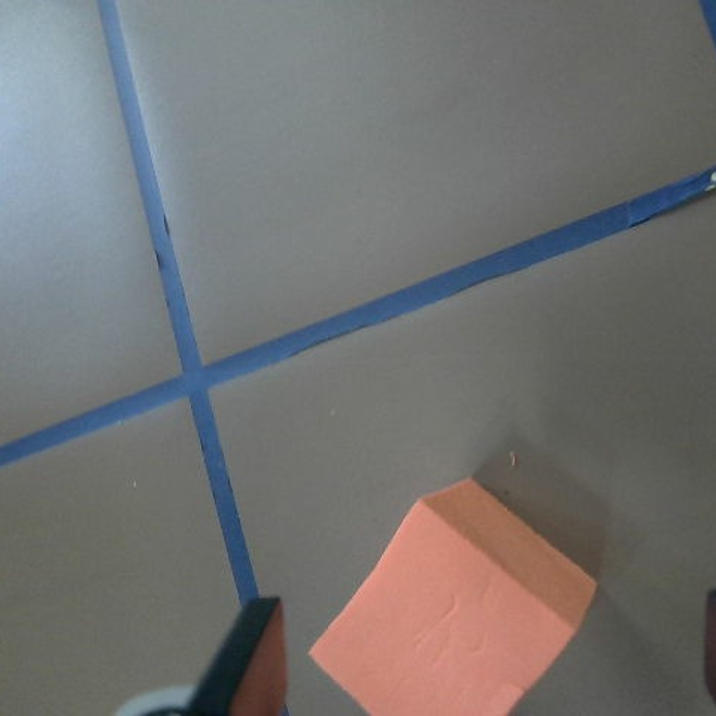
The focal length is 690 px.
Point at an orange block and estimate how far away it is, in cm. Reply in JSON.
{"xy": [470, 604], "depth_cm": 20.1}
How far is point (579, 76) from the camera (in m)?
0.26
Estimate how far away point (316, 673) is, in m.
0.28
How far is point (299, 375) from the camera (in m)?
0.29
